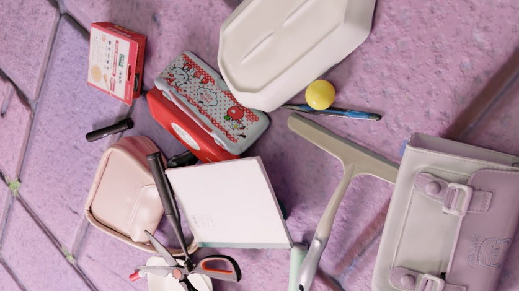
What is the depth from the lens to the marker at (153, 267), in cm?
112.9
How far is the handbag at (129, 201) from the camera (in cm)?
104.1
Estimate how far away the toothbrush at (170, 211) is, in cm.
96.0
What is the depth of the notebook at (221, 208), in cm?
88.9
